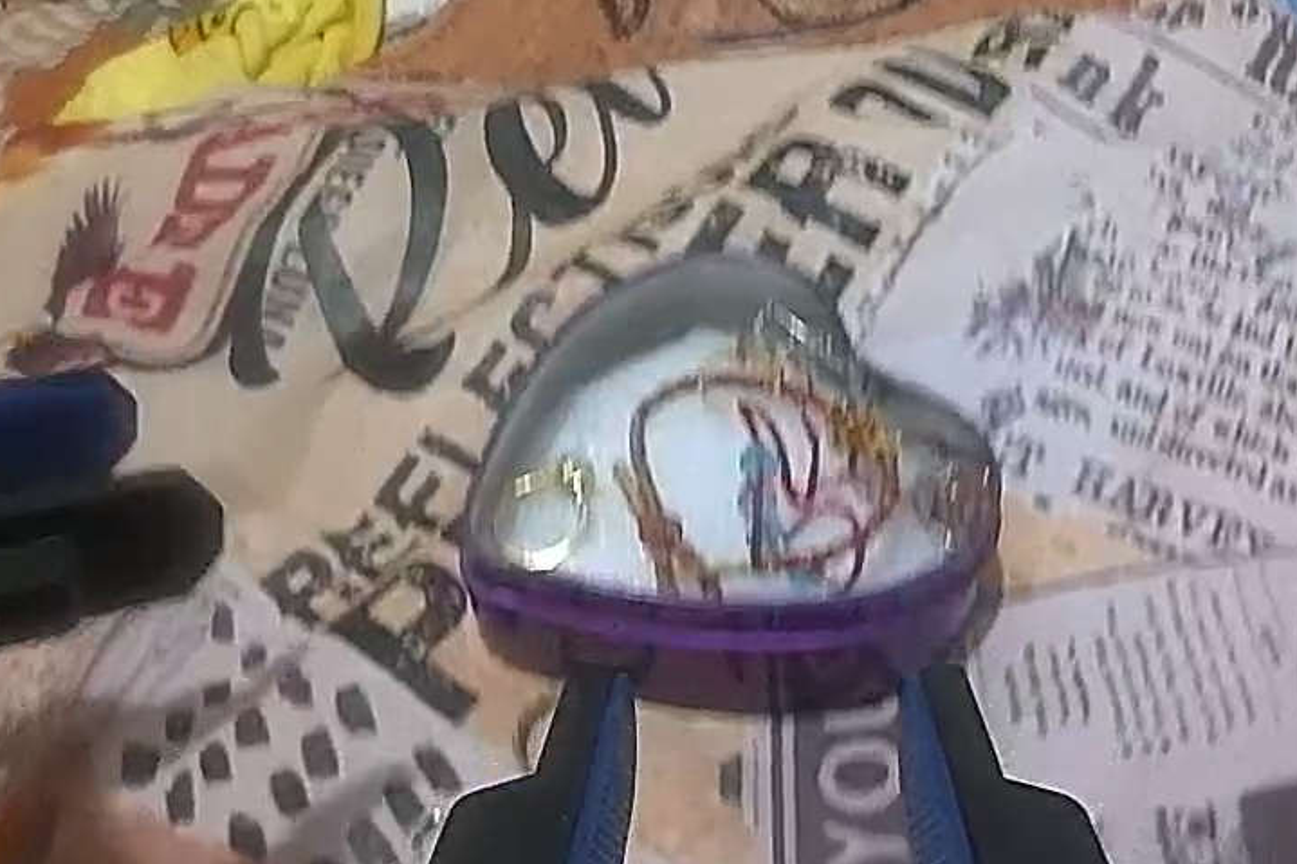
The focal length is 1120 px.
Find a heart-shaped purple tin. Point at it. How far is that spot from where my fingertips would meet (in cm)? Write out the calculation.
Where the fingertips would meet: at (759, 735), depth: about 12.9 cm
Heart-shaped purple tin: at (711, 500), depth: about 21.2 cm
Ahead = object depth - fingertip depth = 21.2 - 12.9 = 8.3 cm
Right of the fingertips: about -0.8 cm
Down from the fingertips: about -2.3 cm
Total distance = sqrt(ahead^2 + right^2 + down^2) = sqrt(8.3^2 + (-0.8)^2 + (-2.3)^2) = 8.6 cm
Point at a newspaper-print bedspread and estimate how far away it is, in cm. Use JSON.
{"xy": [1292, 143], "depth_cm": 35.2}
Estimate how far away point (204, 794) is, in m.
0.185
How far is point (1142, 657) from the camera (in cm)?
20.8
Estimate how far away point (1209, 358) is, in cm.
25.6
